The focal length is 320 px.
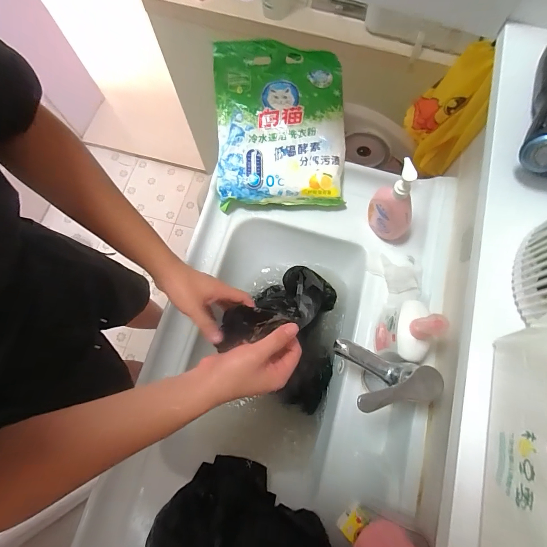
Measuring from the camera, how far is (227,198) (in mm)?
632

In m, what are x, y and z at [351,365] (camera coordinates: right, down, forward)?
(0.143, 0.168, 0.569)

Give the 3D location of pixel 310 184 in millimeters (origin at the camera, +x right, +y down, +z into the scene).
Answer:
(77, -179, 633)

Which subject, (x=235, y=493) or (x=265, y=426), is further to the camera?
(x=265, y=426)

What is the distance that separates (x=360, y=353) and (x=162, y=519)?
0.402 metres

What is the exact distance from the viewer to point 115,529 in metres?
0.506

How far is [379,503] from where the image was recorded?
1.605 feet

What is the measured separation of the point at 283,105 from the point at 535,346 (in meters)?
0.604

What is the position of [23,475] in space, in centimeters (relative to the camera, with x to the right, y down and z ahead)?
(-23.8, 19.3, 31.6)

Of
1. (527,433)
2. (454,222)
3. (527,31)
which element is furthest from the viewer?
(454,222)

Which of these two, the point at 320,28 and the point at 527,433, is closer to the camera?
the point at 527,433

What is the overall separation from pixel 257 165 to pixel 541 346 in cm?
55.2

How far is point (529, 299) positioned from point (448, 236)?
0.359 m

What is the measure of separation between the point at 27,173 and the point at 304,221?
0.447m

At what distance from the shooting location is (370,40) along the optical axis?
0.755 metres

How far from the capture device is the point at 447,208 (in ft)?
1.970

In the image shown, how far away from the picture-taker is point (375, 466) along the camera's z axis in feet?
1.740

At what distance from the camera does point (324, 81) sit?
0.645 metres

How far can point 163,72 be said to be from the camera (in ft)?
7.468

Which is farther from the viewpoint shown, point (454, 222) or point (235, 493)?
point (454, 222)

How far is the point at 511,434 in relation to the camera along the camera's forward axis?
0.192 meters

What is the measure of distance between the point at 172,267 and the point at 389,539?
0.454 metres

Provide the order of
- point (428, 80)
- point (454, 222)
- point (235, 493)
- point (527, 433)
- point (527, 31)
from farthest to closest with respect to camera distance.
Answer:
point (428, 80) → point (454, 222) → point (235, 493) → point (527, 31) → point (527, 433)
